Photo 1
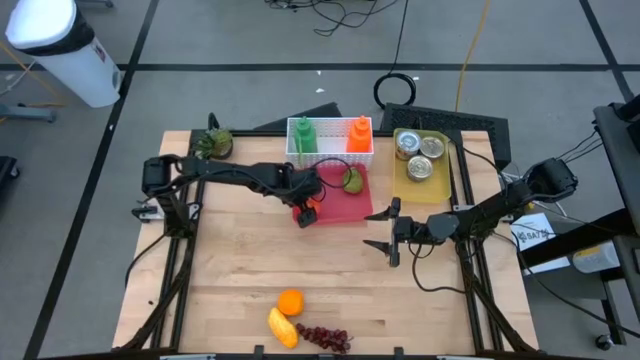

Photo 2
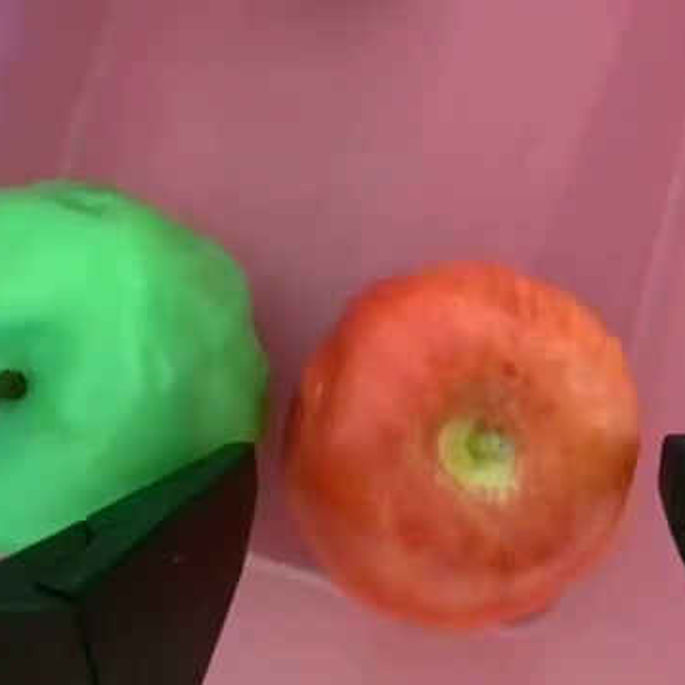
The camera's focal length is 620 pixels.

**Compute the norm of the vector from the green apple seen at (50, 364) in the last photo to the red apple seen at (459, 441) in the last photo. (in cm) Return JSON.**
{"estimate_cm": 6.5}

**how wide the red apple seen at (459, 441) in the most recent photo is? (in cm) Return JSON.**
{"estimate_cm": 6.0}

